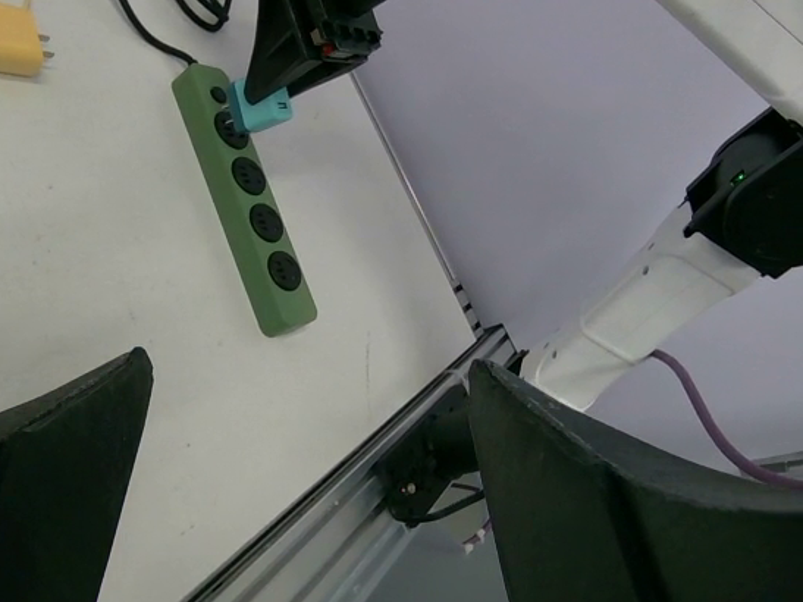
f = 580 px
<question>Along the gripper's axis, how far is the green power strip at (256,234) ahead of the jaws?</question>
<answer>27.0 centimeters</answer>
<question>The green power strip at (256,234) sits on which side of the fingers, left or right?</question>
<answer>left</answer>
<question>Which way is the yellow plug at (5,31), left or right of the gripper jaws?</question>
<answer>left</answer>
